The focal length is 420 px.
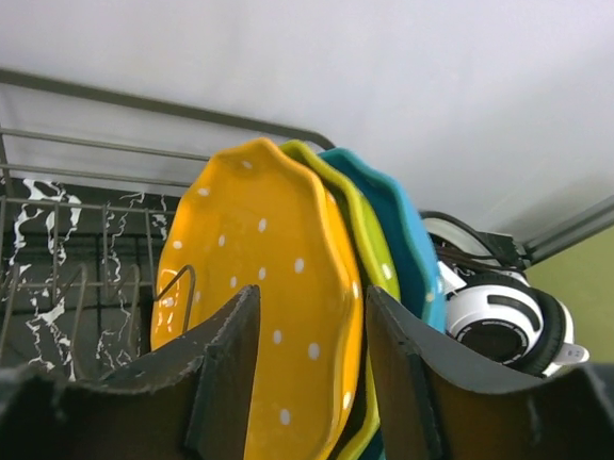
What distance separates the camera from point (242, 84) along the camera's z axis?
0.275m

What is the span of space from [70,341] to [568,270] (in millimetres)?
516

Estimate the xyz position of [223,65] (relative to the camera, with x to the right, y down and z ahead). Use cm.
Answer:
(-5.1, -10.1, 25.9)

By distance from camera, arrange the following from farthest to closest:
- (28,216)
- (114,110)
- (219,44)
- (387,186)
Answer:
(28,216)
(114,110)
(219,44)
(387,186)

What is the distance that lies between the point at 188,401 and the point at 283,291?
121mm

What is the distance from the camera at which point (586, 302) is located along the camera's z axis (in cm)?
46.3

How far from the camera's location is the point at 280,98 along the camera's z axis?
292mm

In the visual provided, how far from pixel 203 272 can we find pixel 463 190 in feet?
1.075

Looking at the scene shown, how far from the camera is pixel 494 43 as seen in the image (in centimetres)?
28.3

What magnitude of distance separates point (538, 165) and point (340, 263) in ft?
1.240

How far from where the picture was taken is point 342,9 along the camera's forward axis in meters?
0.240

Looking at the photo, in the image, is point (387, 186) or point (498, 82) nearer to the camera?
point (387, 186)

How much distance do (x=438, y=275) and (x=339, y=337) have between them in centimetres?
6.0

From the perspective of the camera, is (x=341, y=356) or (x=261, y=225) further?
(x=261, y=225)

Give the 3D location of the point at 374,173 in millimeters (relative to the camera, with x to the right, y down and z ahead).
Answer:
(35, -29, 216)

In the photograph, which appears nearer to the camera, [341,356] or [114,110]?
[341,356]

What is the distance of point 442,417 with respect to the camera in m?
0.060

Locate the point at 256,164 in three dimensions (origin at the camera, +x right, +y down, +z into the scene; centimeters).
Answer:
(-2.8, -3.6, 23.0)

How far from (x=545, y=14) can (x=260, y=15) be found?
0.610 feet

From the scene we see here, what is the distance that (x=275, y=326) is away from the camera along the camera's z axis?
188mm

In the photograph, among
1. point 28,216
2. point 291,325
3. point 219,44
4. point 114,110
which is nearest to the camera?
point 291,325

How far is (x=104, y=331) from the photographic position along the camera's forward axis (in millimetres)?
287

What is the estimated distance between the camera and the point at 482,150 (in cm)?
40.1
